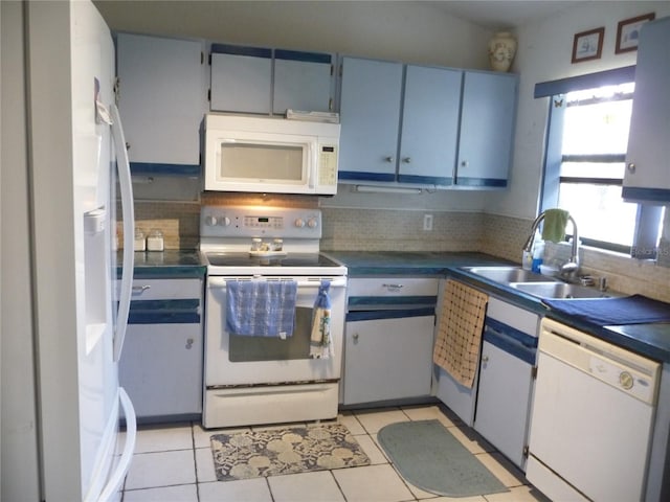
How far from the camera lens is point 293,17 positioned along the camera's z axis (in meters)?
3.41

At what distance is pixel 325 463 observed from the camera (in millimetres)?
2705

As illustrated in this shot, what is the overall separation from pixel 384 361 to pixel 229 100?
1676 mm

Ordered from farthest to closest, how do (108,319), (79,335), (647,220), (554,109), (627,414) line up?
(554,109), (647,220), (627,414), (108,319), (79,335)

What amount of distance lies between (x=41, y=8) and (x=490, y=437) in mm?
2585

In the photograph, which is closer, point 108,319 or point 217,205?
point 108,319

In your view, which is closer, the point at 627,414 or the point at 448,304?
the point at 627,414

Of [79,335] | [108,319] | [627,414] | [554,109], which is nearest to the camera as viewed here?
[79,335]

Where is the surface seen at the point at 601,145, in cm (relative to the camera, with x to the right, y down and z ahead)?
(143, -56, 306)

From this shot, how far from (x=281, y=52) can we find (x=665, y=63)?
186 cm

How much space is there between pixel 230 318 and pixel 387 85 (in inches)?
63.3

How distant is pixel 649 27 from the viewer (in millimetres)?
2312

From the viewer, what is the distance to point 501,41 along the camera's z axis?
11.8 ft

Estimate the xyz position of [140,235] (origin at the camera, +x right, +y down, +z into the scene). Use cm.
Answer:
(-108, -8, 316)

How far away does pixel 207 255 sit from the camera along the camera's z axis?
3.13m

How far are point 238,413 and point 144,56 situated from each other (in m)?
1.90

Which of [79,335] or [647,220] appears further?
[647,220]

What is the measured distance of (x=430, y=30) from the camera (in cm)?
365

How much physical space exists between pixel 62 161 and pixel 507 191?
306 cm

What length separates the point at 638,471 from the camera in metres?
1.94

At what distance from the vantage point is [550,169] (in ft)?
11.1

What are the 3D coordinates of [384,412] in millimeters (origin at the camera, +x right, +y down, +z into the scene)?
(288, 935, 3295)

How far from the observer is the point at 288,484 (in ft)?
8.28
